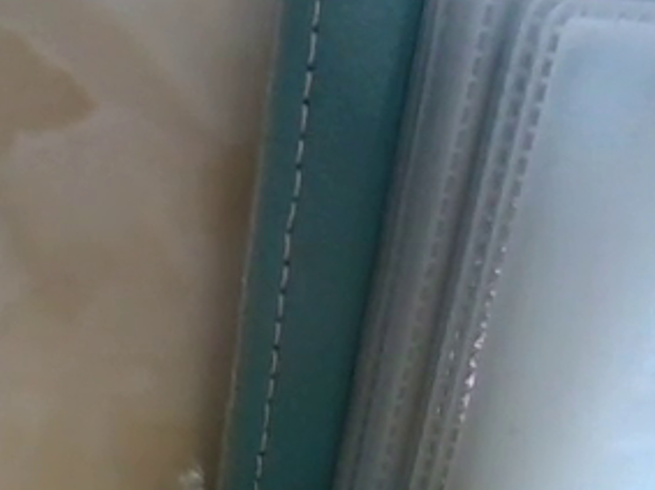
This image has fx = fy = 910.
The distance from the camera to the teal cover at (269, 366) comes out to nine centimetres.
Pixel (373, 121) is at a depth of eight centimetres.
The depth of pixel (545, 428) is nine centimetres.
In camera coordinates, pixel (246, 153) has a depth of eight centimetres.
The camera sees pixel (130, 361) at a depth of nine centimetres.
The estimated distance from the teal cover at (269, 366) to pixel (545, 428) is three centimetres.
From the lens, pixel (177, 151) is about eight centimetres away.
